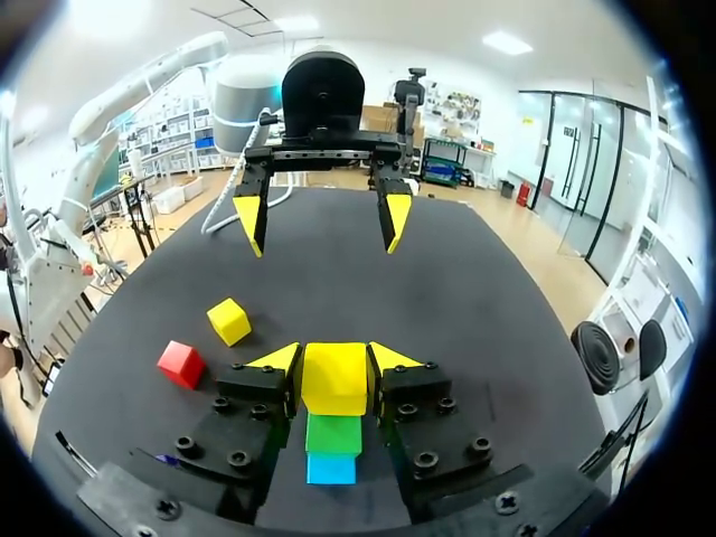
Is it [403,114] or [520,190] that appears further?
[520,190]

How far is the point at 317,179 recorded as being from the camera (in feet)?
10.758

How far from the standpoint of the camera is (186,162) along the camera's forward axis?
12.154ft

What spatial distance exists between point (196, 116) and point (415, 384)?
5.265 meters

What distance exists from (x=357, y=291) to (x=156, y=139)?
4.044 m

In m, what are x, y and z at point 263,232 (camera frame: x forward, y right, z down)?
(0.156, -0.055, -0.019)

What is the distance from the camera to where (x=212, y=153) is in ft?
12.359

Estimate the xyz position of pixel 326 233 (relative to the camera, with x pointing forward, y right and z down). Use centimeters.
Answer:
(39.8, -2.8, -4.5)

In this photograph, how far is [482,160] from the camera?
3725mm

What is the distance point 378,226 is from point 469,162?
449.9cm

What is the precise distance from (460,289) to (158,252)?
0.494 metres

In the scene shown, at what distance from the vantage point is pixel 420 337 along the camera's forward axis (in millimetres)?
229

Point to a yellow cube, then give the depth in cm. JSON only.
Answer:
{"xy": [335, 387], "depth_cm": 8.8}

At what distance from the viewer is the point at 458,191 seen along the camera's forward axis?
3314 mm

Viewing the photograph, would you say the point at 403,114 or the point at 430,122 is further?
the point at 430,122

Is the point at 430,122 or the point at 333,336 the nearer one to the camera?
the point at 333,336

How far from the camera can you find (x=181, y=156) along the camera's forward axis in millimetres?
3642

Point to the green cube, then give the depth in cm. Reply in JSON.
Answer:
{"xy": [335, 434], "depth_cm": 10.1}

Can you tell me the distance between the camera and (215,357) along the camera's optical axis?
19.2cm
